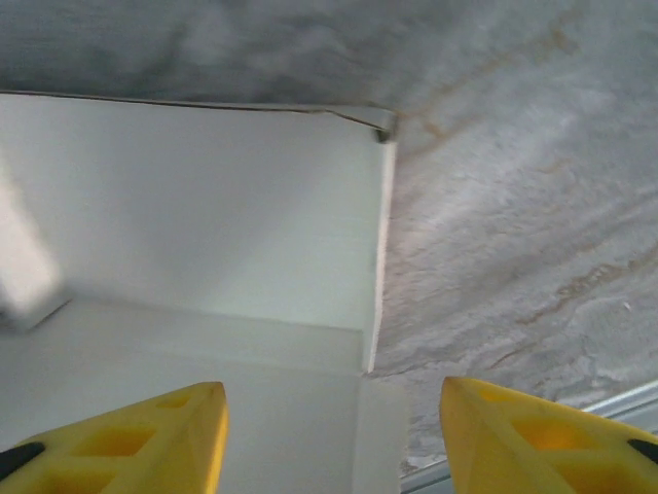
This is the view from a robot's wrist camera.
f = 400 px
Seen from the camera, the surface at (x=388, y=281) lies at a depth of 213 millimetres.
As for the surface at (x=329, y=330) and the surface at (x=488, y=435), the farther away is the surface at (x=329, y=330).
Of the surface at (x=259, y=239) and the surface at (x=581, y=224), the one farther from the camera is the surface at (x=259, y=239).
